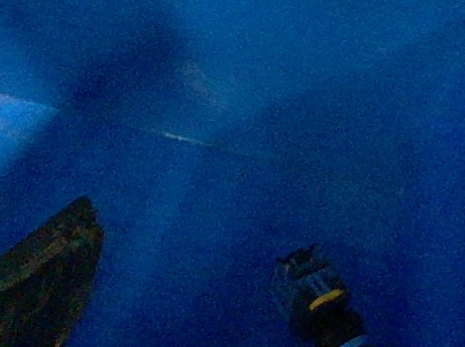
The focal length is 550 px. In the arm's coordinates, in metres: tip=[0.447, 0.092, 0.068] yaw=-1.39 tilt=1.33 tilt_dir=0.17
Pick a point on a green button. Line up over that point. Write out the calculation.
Green button: pixel (332, 326)
Where the gripper would land: below the picture
Gap right in the picture ≈ 0.030 m
Gap up in the picture ≈ 0.065 m
Picture right, in the arm's axes = (cos(yaw), sin(yaw)) = (cos(-1.39), sin(-1.39)) = (0.180, -0.984)
Picture up, in the arm's axes = (-sin(yaw), cos(yaw)) = (0.984, 0.180)
Move = gap right * picture right + gap up * picture up = 0.030 * (0.180, -0.984) + 0.065 * (0.984, 0.180) = (0.069, -0.018) m
Goal = tip + move = (0.447, 0.092) + (0.069, -0.018) = (0.516, 0.074) m
Length of the move = sqrt(0.069^2 + (-0.018)^2) = 0.071 m
Already lined up (within 0.02 m)? 0.071 >= 0.02, so no
